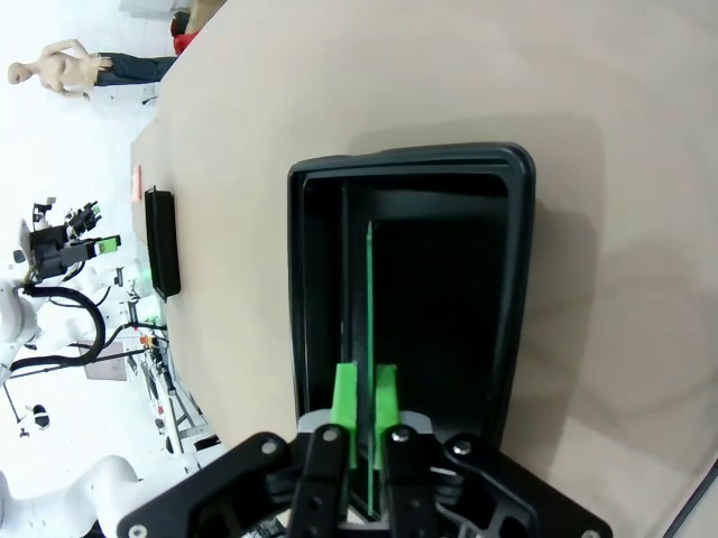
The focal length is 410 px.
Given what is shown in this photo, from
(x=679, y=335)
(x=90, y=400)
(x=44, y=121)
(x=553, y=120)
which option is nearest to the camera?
(x=679, y=335)

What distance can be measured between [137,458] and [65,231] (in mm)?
3068

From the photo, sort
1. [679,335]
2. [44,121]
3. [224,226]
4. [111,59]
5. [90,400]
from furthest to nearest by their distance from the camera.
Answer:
1. [90,400]
2. [44,121]
3. [111,59]
4. [224,226]
5. [679,335]

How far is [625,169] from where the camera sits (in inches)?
4.06

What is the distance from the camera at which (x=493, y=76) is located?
5.33 inches

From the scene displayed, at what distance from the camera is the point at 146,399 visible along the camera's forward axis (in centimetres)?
283.2

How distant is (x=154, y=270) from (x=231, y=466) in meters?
0.670

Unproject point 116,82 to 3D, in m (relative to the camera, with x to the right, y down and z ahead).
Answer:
(-1.676, -1.367, 2.161)

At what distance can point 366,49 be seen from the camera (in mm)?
189

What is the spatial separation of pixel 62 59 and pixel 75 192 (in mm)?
1023

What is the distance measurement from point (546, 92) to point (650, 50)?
0.042 m

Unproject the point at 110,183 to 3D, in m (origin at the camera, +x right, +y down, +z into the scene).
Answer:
(-1.918, -0.750, 2.612)

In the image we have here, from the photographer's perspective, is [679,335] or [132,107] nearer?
[679,335]

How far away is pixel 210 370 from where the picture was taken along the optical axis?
1.752ft

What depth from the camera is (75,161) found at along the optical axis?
2.387 m

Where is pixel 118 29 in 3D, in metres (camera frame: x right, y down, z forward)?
(-1.922, -2.003, 2.323)

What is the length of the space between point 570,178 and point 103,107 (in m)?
3.345

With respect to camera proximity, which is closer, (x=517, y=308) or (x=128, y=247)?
(x=517, y=308)

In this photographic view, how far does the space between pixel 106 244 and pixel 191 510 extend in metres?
0.652

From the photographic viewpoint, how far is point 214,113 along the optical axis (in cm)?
38.8

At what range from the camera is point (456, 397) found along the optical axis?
0.175 m

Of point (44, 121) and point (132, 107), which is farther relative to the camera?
point (132, 107)

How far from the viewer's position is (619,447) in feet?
0.371
